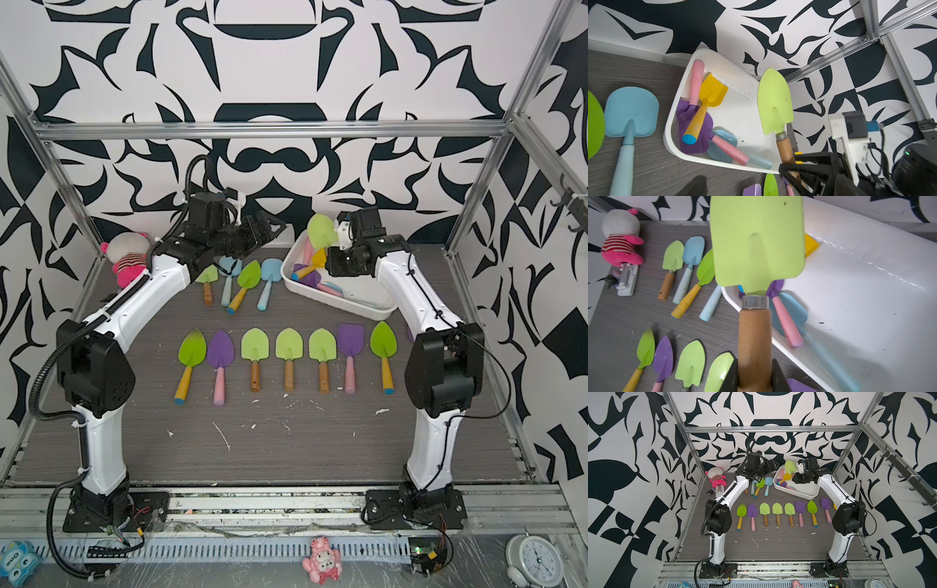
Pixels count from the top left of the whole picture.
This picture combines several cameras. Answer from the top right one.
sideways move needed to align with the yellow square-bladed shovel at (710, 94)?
149 millimeters left
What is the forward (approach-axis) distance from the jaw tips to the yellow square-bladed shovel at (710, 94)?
Around 288 millimeters
